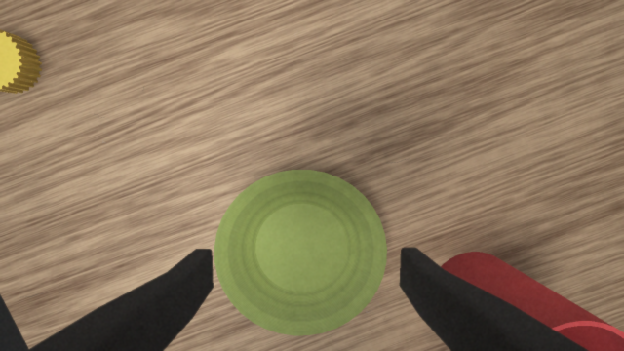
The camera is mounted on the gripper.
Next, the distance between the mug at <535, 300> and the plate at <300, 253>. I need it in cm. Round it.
About 18 centimeters

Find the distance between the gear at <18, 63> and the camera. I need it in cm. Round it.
About 24 centimeters

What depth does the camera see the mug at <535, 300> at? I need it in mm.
About 201 millimeters

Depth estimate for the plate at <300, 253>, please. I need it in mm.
About 281 millimeters

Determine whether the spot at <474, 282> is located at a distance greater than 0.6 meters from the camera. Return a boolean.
False

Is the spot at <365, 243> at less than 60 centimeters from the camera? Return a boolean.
True

